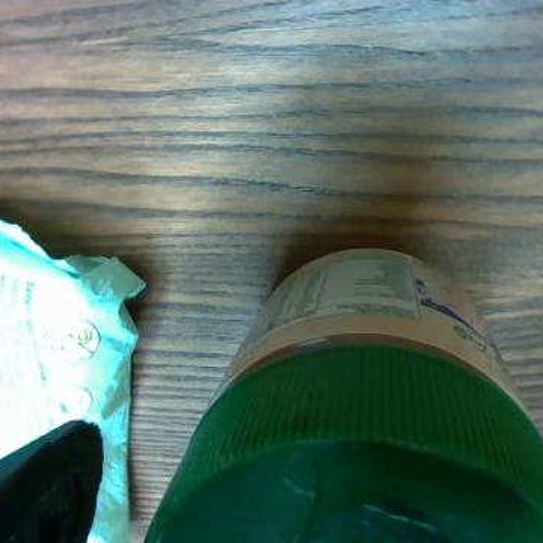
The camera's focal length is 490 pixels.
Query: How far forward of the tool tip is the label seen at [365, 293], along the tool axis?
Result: 2.2 cm.
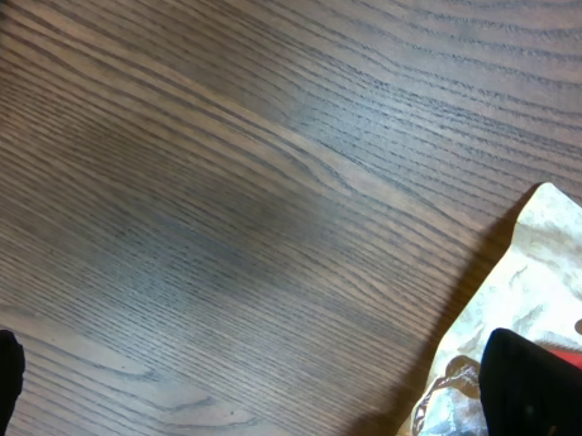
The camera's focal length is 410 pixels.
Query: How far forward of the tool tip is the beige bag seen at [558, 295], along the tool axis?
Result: 8.3 cm.
